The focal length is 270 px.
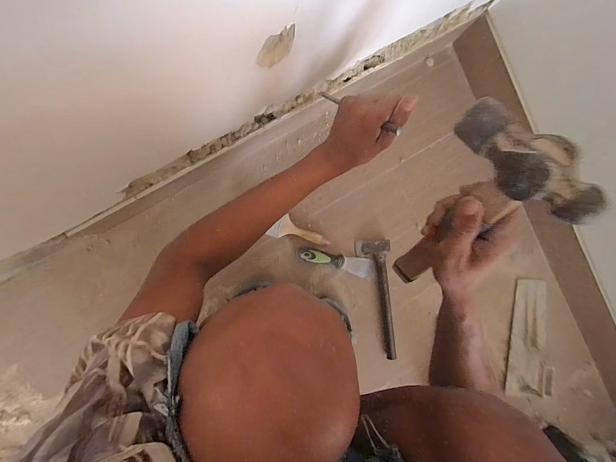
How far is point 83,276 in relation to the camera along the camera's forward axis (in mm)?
541

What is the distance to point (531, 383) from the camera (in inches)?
26.78

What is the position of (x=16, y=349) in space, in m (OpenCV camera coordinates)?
(-0.567, 0.231, 0.526)

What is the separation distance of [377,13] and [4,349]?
2.742 ft

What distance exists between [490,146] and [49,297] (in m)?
0.74

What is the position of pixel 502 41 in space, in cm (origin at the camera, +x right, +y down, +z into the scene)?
(36.9, -36.1, 51.4)

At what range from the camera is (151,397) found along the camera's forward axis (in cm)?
17.9

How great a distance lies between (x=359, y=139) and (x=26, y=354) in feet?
2.43

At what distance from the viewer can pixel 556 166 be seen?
0.569 feet

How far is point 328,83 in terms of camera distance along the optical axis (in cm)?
48.8

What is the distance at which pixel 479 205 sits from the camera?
23.7cm

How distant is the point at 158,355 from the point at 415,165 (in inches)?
23.90

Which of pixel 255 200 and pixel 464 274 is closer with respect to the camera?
pixel 464 274

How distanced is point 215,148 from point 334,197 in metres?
0.26

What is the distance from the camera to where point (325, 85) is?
0.48 metres

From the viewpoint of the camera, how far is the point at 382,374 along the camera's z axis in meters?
0.67

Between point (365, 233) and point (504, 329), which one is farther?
point (504, 329)

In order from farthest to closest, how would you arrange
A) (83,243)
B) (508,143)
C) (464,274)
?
(83,243) > (464,274) > (508,143)

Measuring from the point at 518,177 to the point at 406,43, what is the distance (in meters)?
0.44

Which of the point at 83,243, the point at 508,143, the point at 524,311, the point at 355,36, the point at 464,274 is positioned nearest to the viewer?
the point at 508,143

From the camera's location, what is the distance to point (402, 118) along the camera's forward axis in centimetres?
31.9

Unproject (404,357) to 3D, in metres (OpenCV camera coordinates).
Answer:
(0.231, 0.305, 0.649)

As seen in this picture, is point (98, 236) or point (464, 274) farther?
point (98, 236)
